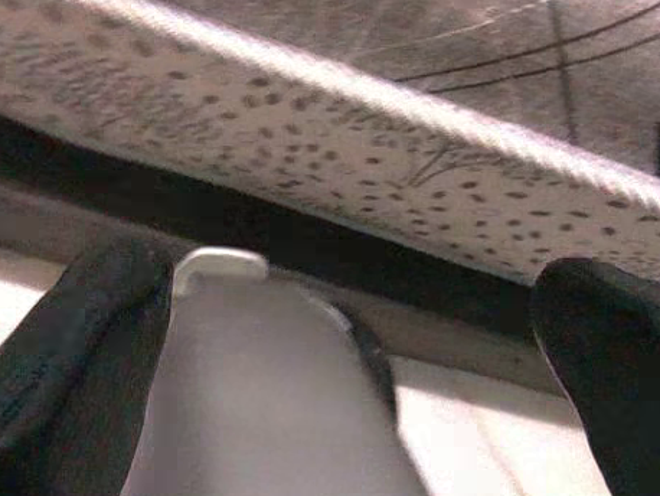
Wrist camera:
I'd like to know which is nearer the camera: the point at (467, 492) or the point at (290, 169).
point at (290, 169)
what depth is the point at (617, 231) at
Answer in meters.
0.206
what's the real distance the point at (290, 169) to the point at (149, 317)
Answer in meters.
0.133
